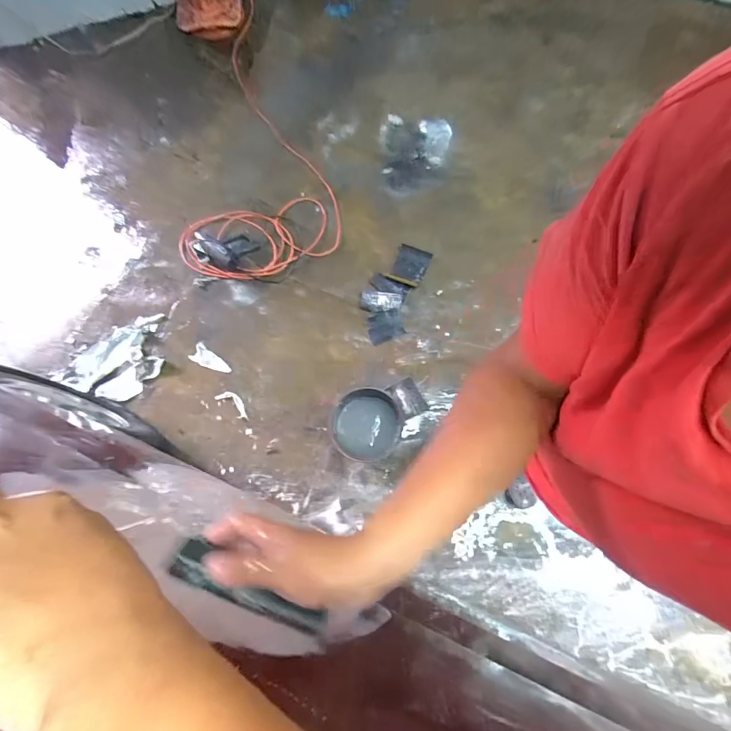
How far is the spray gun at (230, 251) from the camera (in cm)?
161.9
